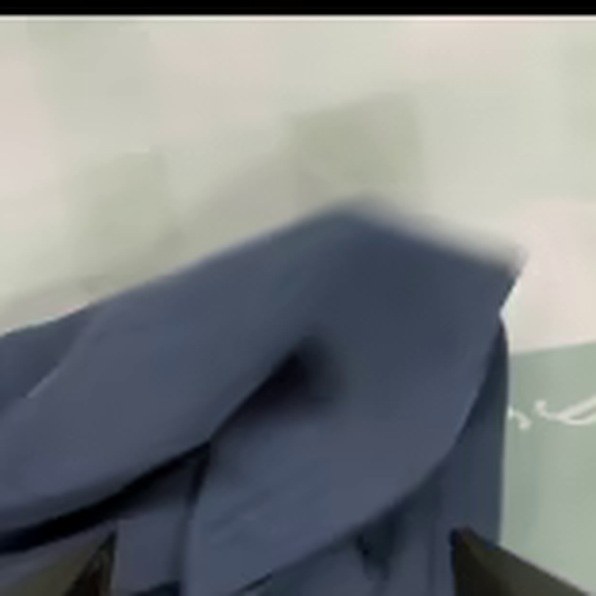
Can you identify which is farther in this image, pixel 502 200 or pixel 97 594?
pixel 502 200

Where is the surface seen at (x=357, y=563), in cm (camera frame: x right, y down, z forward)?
(1.8, 8.2, 26.5)

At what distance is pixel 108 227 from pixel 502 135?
5.06 inches

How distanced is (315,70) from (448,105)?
0.04m

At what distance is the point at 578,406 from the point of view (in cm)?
25.8

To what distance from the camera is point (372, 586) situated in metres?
0.27

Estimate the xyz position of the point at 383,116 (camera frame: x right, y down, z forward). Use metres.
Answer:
(0.025, -0.053, 0.265)

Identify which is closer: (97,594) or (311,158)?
(97,594)

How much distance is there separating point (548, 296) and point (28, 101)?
0.584 ft

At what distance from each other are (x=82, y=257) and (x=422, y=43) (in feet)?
0.42

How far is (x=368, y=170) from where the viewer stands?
268 mm

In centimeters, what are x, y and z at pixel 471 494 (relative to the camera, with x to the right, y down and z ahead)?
(5.2, 5.9, 26.0)

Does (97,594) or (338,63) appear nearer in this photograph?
(97,594)

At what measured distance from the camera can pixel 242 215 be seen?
0.28m

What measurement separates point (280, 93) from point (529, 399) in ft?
0.39

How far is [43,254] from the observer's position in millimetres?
302

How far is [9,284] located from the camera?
307 mm

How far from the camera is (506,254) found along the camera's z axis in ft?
0.85

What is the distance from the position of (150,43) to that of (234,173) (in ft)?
0.16

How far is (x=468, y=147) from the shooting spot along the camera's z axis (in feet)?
0.85

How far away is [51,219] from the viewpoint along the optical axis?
0.981ft
